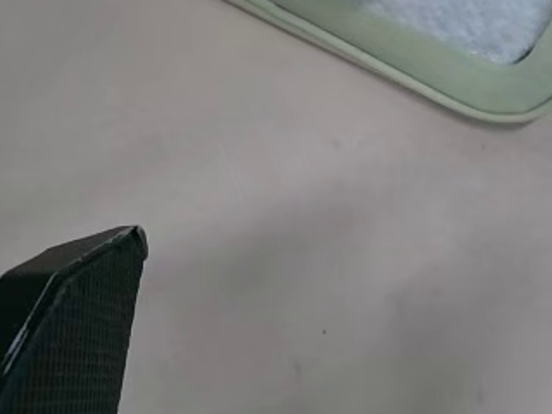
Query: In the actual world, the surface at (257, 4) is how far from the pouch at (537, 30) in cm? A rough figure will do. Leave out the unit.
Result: 10
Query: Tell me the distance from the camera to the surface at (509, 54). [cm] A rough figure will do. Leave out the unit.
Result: 23
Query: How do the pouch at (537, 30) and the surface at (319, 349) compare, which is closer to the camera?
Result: surface at (319, 349)
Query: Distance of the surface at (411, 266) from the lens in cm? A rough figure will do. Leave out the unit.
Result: 21
